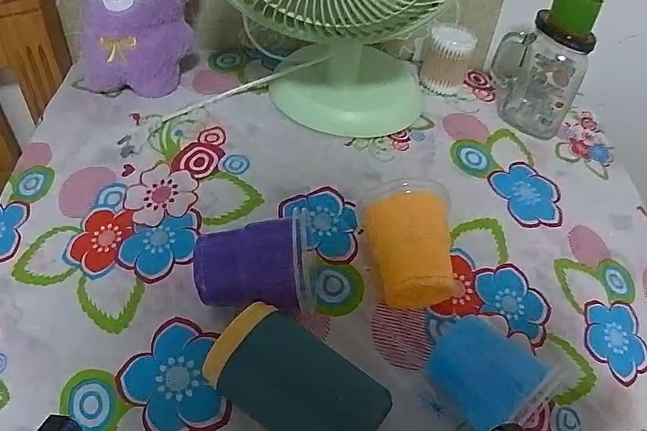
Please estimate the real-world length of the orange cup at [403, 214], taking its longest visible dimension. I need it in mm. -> 96 millimeters
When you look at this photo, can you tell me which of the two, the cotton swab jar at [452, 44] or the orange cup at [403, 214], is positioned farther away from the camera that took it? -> The cotton swab jar
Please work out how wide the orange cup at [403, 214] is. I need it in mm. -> 61 millimeters
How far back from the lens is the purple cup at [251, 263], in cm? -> 32.1 centimeters
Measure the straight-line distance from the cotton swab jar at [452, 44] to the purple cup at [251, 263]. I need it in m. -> 0.371 meters
